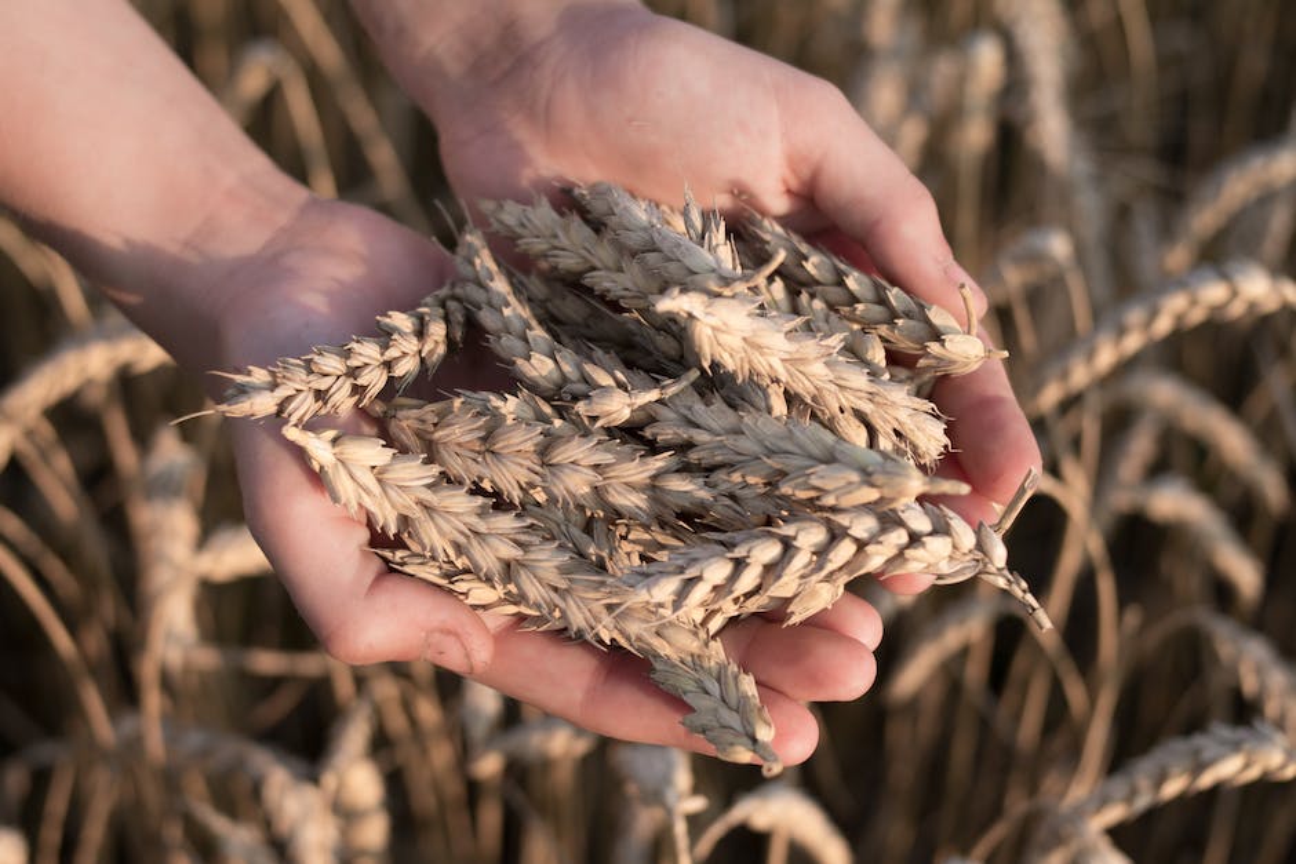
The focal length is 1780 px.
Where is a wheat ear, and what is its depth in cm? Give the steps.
Pixel: (532, 579)
Opposite edges: (284, 430), (772, 732)
Apparent span = √((772 − 284)² + (732 − 430)²) = 574 px
Physical span ≈ 11.5 cm
Depth = focal length × physical span ÷ apparent span = 1780 × 11.5 ÷ 574 = 35.7 cm
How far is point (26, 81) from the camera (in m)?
0.437
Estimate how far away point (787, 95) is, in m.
0.419
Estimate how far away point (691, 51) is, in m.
0.428
